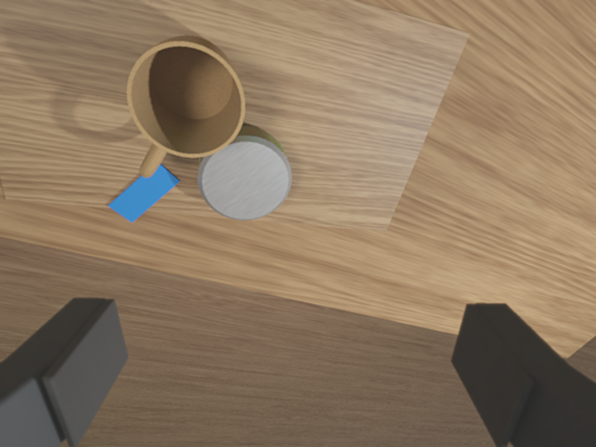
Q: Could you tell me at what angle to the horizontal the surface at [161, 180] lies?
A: 0 degrees
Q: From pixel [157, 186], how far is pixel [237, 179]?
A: 3 in
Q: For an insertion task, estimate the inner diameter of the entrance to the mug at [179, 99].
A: 3 in
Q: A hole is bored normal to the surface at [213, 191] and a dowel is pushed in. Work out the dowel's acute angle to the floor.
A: 90 degrees
